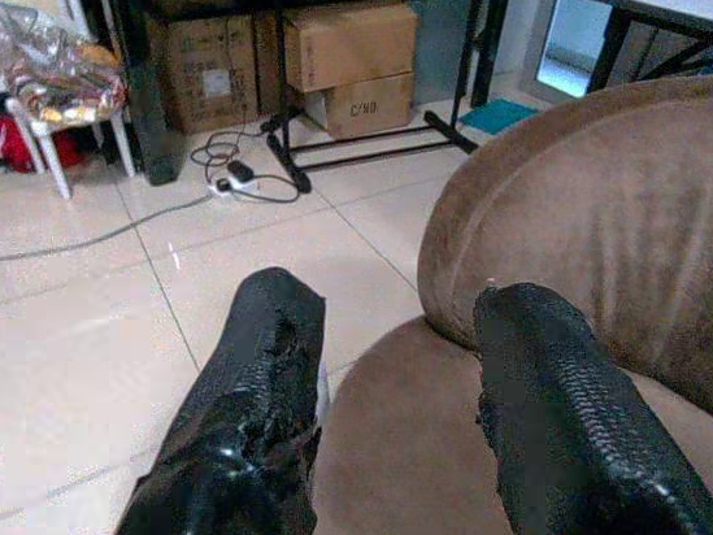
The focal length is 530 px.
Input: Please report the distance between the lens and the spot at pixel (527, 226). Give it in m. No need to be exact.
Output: 0.60 m.
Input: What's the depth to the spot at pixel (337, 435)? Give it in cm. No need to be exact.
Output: 61 cm.
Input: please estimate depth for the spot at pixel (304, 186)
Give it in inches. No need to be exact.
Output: 65 in.
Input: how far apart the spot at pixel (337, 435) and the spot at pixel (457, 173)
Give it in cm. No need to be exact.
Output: 34 cm.
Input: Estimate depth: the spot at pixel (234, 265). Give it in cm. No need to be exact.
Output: 138 cm.
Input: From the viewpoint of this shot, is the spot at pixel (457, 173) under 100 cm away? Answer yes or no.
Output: Yes.
